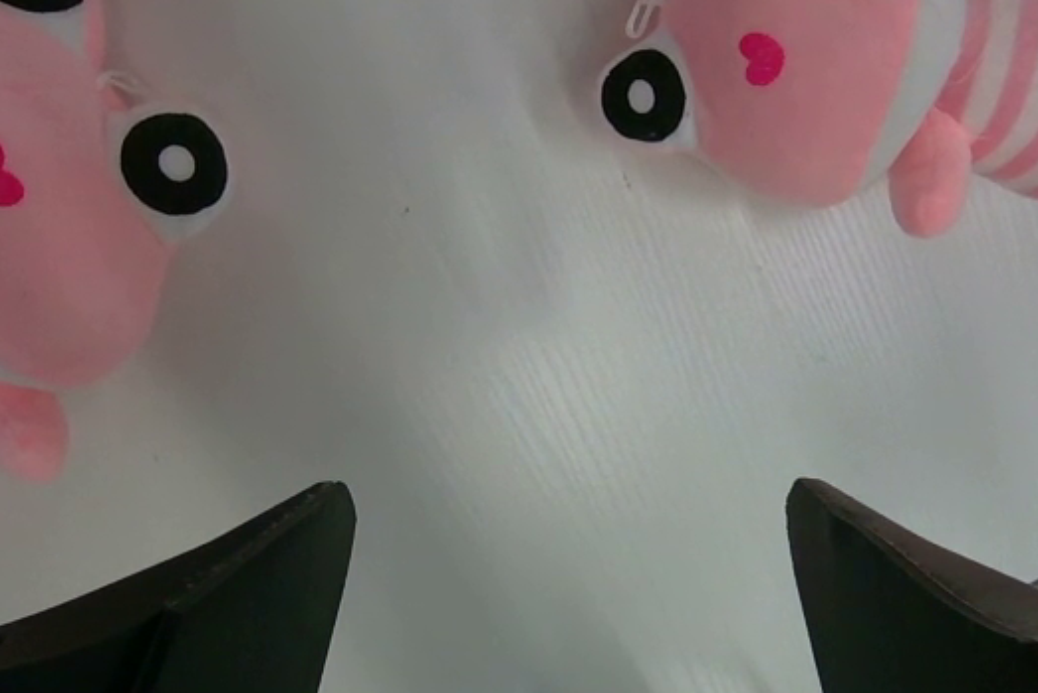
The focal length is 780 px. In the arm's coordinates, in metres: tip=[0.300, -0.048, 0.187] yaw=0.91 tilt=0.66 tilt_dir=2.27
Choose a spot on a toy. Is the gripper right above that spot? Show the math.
Toy: pixel (822, 58)
Where the gripper would land: (503, 353)
Gap right in the image ≈ 0.090 m
Gap up in the image ≈ 0.099 m
Image right, in the arm's axes = (cos(yaw), sin(yaw)) = (cos(0.91), sin(0.91)) = (0.614, 0.790)
Image up, in the arm's axes = (-sin(yaw), cos(yaw)) = (-0.790, 0.614)
Move = gap right × image right + gap up × image up = 0.090 × (0.614, 0.790) + 0.099 × (-0.790, 0.614) = (-0.023, 0.132) m
Goal = tip + move = (0.300, -0.048) + (-0.023, 0.132) = (0.277, 0.084) m
Distance to move = √((-0.023)² + 0.132²) = 0.134 m
Lined up (within 0.02 m)? 0.134 ≥ 0.02, so no
